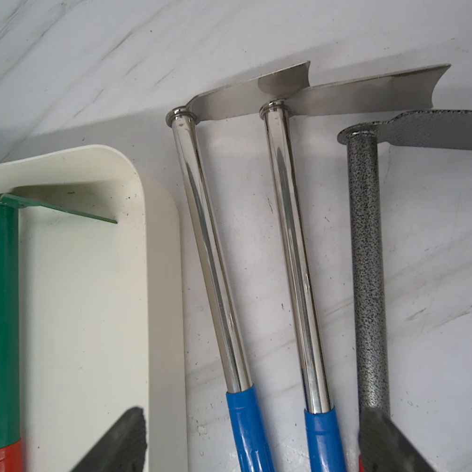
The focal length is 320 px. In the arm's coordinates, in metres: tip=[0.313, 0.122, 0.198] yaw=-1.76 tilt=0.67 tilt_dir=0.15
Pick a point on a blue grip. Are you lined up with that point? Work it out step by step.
Blue grip: at (324, 437)
Spot straight below the gripper: (308, 348)
Gap right in the image ~ 0.012 m
Gap up in the image ~ -0.061 m
Image right, in the arm's axes = (cos(yaw), sin(yaw)) = (cos(-1.76), sin(-1.76)) = (-0.188, -0.982)
Image up, in the arm's axes = (-sin(yaw), cos(yaw)) = (0.982, -0.188)
Move = gap right * image right + gap up * image up = 0.012 * (-0.188, -0.982) + (-0.061) * (0.982, -0.188) = (-0.062, 0.000) m
New position = tip + move = (0.313, 0.122) + (-0.062, 0.000) = (0.251, 0.122) m
Length of the move = sqrt((-0.062)**2 + 0.000**2) = 0.062 m
Lined up (within 0.02 m)? 0.062 >= 0.02, so no
